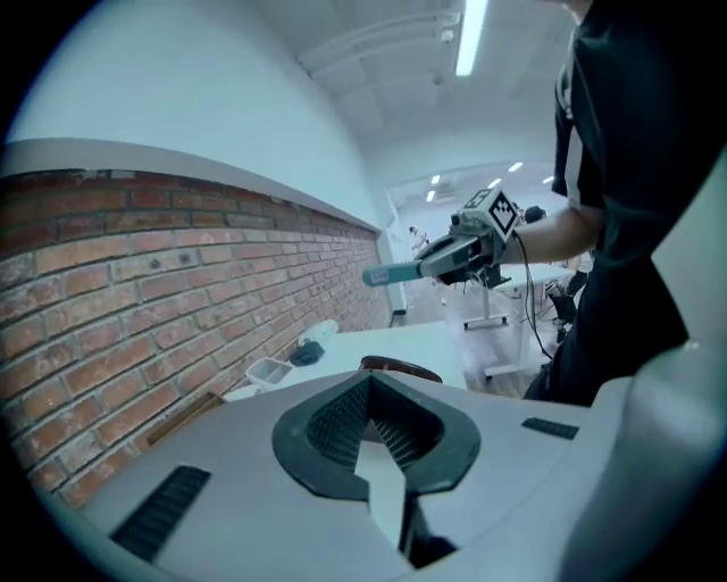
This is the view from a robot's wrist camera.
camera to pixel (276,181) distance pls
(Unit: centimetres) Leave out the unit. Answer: 52.4
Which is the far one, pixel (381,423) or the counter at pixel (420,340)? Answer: counter at pixel (420,340)
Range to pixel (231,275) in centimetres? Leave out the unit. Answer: 45.9
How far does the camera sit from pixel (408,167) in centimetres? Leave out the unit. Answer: 220.7
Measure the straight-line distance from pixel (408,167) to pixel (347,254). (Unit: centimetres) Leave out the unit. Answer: 191.1
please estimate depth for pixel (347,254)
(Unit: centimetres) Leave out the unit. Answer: 138.5
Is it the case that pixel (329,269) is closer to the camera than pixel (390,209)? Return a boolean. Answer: True
